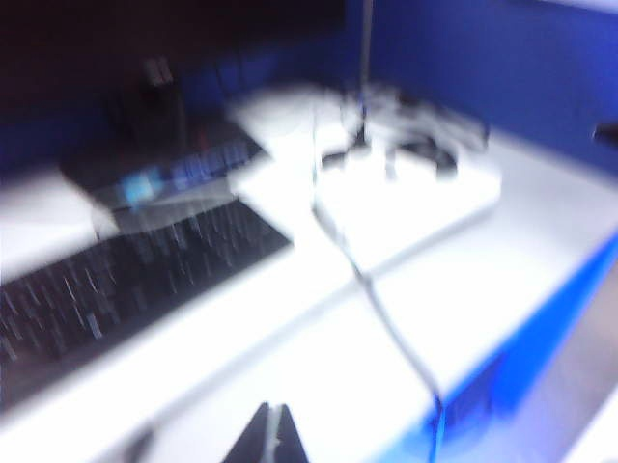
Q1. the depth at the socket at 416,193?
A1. Roughly 21.6 in from the viewpoint.

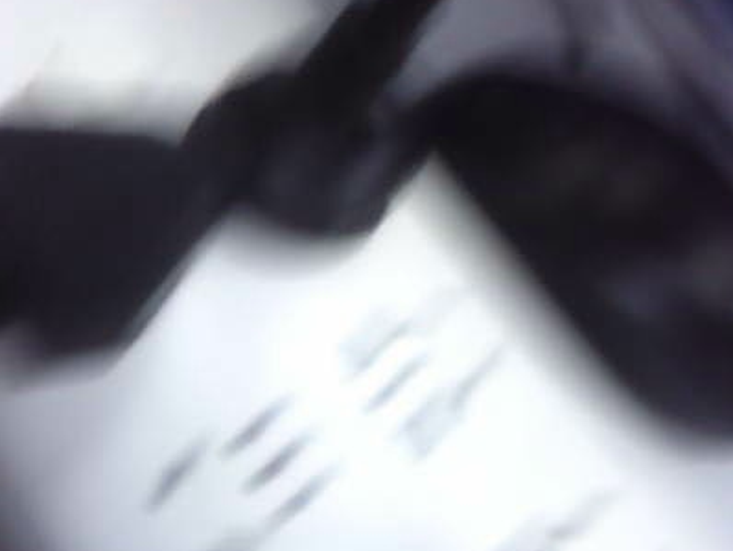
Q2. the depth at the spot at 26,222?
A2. Roughly 4.5 in from the viewpoint.

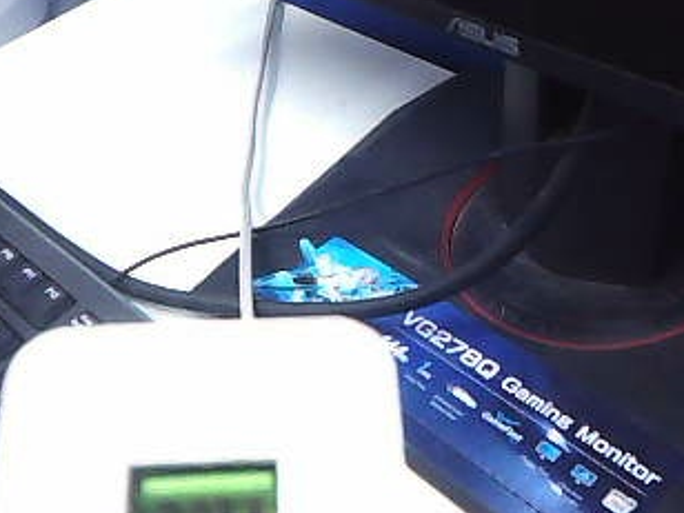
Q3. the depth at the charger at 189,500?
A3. Roughly 3.3 in from the viewpoint.

